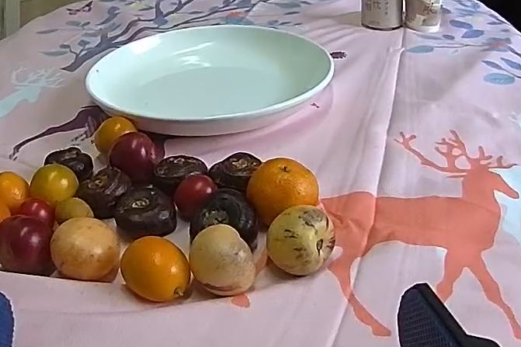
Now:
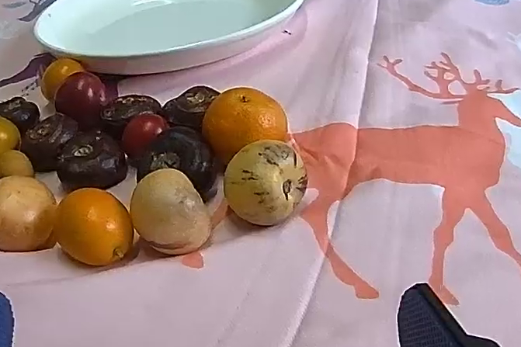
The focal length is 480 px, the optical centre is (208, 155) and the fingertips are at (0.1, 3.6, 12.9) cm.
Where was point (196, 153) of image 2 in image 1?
[243, 212]
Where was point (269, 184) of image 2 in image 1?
[306, 242]
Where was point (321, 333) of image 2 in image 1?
out of view
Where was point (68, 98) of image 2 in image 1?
[123, 155]
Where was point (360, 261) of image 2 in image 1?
[376, 306]
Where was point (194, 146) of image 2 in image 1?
[241, 206]
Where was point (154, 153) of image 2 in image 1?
[206, 210]
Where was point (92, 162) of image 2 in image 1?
[149, 214]
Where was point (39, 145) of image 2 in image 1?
[96, 195]
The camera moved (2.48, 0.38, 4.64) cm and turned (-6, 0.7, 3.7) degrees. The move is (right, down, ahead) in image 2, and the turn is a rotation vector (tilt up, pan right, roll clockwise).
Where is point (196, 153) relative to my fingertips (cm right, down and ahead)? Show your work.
Same point in image 1: (243, 212)
Lens distortion: small
Corrected for the turn = (243, 212) rotated by (6, -0.7, -3.7) degrees = (239, 159)
Shift in x = 239 - 196 = 43 px
Pixels from centre = 239 - 208 = 31 px
Depth = (focal length × move right - pixels from centre × move ahead) / shift = (480 × 2.48 - 31 × 4.64) / 43 = (1190.4 - 143.84) / 43 = 1046.56 / 43 = 24.3 cm
Right of the camera = (x - centre x) × depth / focal length = (196 - 208) × 24.3 / 480 = -0.6 cm
Down from the camera = (y - centre y) × depth / focal length = (153 - 155) × 24.3 / 480 = -0.1 cm
Offset = (right, down, depth) - fingertips = (-0.6, -0.1, 24.3) - (0.1, 3.6, 12.9) = (-0.7, -3.7, 11.4) cm
Between the fingers? no
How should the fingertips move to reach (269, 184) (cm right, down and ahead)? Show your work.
Same point in image 1: (306, 242)
Lens distortion: too large to triangulate
Estimated depth ≈ 21.4 cm
Right of the camera = (x - centre x) × depth / focal length = (269 - 208) × 21.4 / 480 = 2.7 cm
Down from the camera = (y - centre y) × depth / focal length = (184 - 155) × 21.4 / 480 = 1.3 cm
Offset = (right, down, depth) - fingertips = (2.7, 1.3, 21.4) - (0.1, 3.6, 12.9) = (2.6, -2.3, 8.5) cm
Between the fingers? no
